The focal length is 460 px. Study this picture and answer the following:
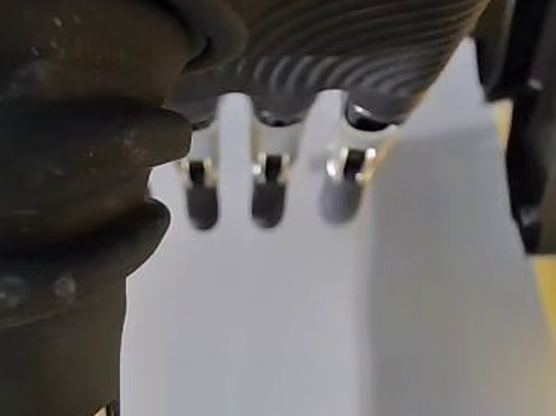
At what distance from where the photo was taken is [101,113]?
0.195ft

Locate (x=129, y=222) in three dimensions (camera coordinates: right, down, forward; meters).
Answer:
(-0.023, 0.002, 0.070)

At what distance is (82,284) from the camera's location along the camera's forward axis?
60 mm

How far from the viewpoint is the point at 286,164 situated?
15.6 centimetres

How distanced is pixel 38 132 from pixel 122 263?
2.3cm

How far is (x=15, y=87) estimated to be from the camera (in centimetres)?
5.0

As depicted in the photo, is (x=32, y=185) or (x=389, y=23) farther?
(x=389, y=23)

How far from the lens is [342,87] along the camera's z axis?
112 millimetres

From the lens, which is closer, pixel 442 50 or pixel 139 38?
pixel 139 38

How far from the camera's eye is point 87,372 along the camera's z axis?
2.69 inches

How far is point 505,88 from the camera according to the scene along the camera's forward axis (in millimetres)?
414

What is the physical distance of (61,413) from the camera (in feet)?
0.22

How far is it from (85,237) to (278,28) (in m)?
0.05

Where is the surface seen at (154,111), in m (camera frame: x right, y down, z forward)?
(-0.019, -0.014, 0.070)

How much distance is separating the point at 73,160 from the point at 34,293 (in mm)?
18

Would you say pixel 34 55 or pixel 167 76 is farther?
pixel 167 76

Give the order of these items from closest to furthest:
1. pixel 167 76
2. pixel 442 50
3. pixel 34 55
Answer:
pixel 34 55 → pixel 167 76 → pixel 442 50

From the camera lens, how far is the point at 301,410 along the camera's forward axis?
67.9cm

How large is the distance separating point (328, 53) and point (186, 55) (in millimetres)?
36

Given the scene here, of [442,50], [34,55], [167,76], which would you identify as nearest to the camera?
[34,55]

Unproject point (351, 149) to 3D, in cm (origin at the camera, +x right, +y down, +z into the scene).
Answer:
(2.2, -1.7, 14.9)

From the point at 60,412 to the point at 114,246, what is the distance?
30 mm
